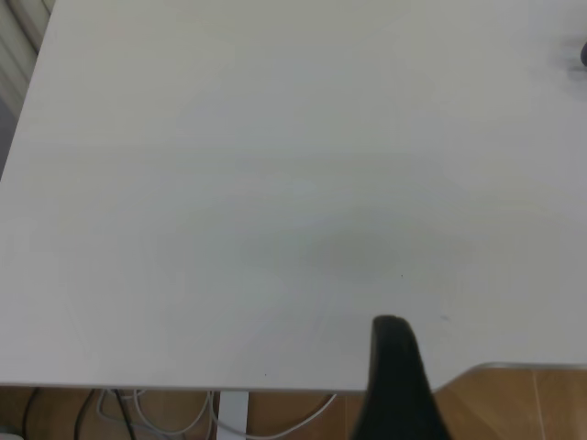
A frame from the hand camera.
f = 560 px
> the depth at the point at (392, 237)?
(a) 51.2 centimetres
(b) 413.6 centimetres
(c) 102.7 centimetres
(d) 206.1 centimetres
a
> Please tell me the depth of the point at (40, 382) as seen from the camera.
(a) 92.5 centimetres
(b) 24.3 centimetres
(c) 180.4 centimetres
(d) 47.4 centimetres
d
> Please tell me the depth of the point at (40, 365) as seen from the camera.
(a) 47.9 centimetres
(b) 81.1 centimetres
a
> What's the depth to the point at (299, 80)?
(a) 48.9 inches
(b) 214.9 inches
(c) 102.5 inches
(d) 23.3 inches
d
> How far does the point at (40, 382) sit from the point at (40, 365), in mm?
14 millimetres.
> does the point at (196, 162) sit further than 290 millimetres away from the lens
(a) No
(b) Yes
b
